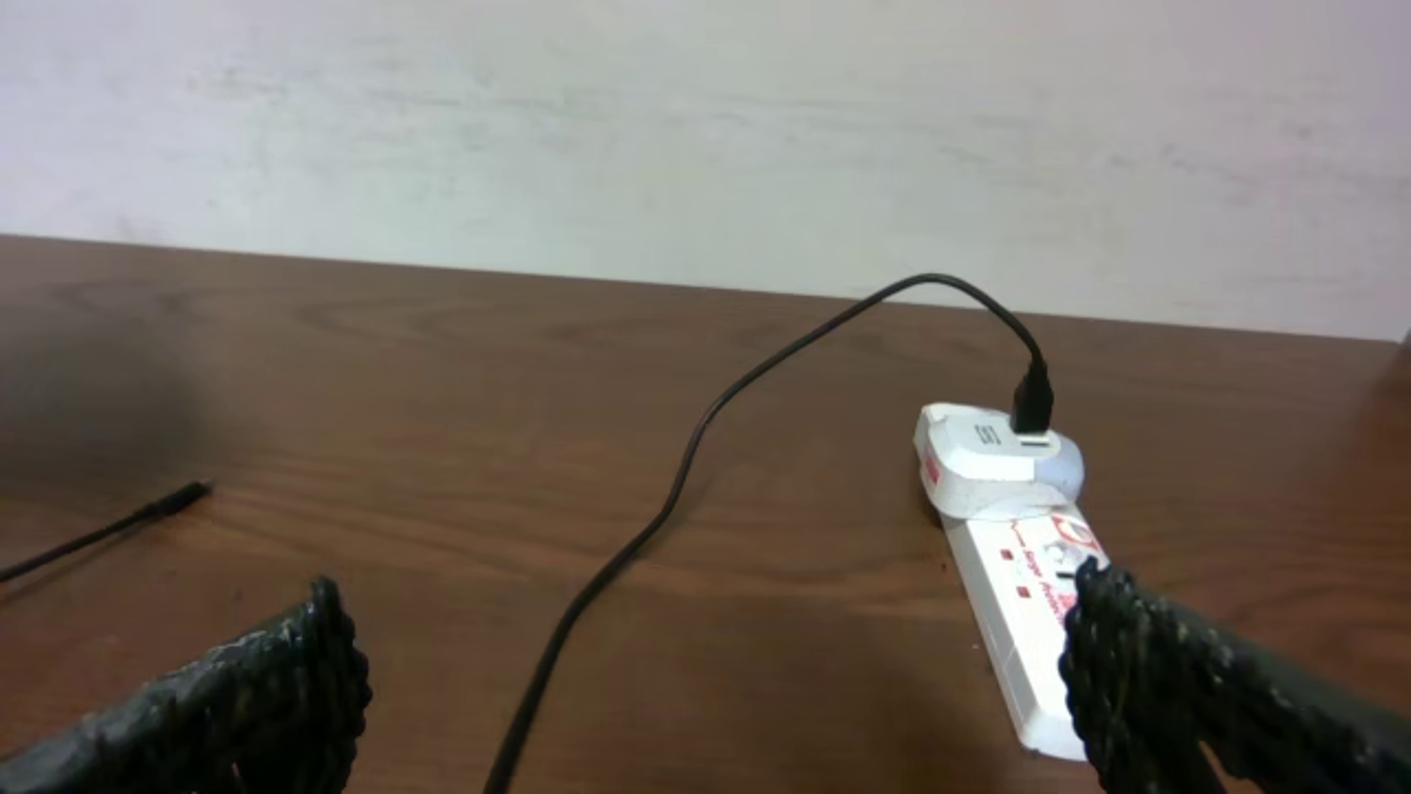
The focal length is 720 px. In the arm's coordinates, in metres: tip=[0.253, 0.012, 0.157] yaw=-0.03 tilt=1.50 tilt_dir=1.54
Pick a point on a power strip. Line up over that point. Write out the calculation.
Power strip: pixel (1002, 477)
Spot straight below the gripper: below the image
Gap right in the image ≈ 0.140 m
Gap up in the image ≈ 0.200 m
Image right, in the arm's axes = (cos(yaw), sin(yaw)) = (cos(-0.03), sin(-0.03)) = (1.000, -0.030)
Image up, in the arm's axes = (-sin(yaw), cos(yaw)) = (0.030, 1.000)
Move = gap right × image right + gap up × image up = 0.140 × (1.000, -0.030) + 0.200 × (0.030, 1.000) = (0.146, 0.196) m
New position = tip + move = (0.253, 0.012) + (0.146, 0.196) = (0.399, 0.208) m
Distance to move = √(0.146² + 0.196²) = 0.244 m
Lined up before the move (within 0.02 m)? 0.244 ≥ 0.02, so no
